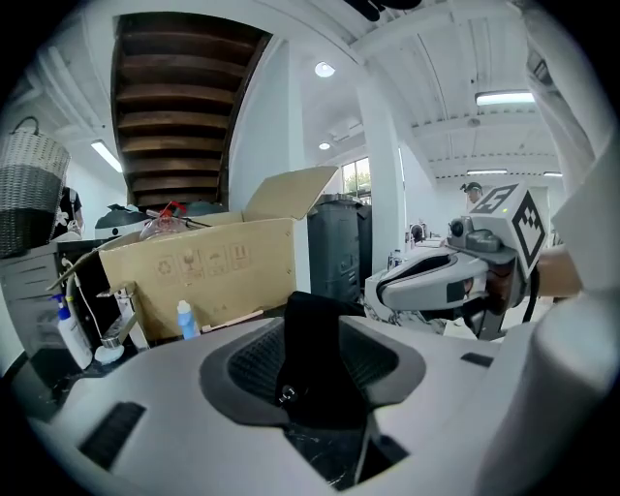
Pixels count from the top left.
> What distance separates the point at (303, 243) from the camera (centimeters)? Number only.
76.7
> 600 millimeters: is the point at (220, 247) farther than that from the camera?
no
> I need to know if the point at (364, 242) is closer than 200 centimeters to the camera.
yes
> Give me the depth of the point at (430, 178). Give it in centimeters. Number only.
364.3
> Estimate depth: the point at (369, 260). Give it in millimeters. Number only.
1338
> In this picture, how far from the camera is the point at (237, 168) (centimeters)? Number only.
150.1
